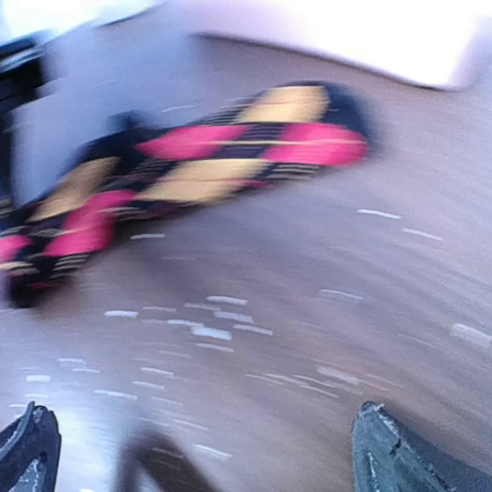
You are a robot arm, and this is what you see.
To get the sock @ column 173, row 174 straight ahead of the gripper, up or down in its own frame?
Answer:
The gripper should go up.
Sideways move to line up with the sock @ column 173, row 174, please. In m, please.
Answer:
0.015 m to the left, roughly.
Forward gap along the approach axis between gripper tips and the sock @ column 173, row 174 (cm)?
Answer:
11.4 cm from the fingertips.
